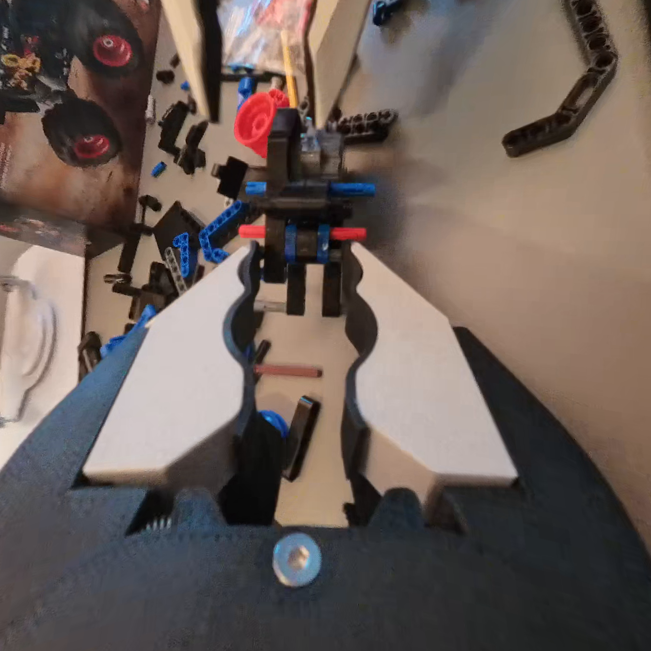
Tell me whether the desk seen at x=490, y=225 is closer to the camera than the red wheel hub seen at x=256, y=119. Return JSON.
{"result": true}
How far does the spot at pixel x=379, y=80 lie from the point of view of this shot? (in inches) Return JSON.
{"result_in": 7.5}
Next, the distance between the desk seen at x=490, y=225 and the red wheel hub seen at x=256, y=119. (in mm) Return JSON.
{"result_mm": 146}
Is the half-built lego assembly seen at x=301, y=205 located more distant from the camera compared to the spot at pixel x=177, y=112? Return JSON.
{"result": false}
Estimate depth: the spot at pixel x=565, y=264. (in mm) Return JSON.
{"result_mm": 142}
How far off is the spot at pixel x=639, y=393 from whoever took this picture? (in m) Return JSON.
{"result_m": 0.129}
